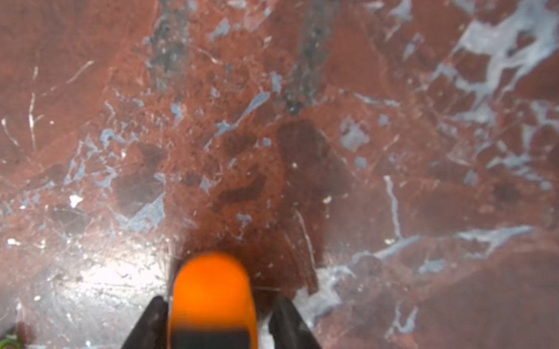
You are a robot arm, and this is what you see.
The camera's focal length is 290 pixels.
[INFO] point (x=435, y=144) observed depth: 9.8 cm
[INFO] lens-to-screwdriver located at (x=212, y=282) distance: 8.0 cm
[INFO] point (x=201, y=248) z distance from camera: 9.8 cm
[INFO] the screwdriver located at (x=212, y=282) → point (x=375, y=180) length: 5.7 cm
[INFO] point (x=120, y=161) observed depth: 8.6 cm
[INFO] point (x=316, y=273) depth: 10.5 cm
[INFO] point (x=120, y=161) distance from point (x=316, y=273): 7.4 cm
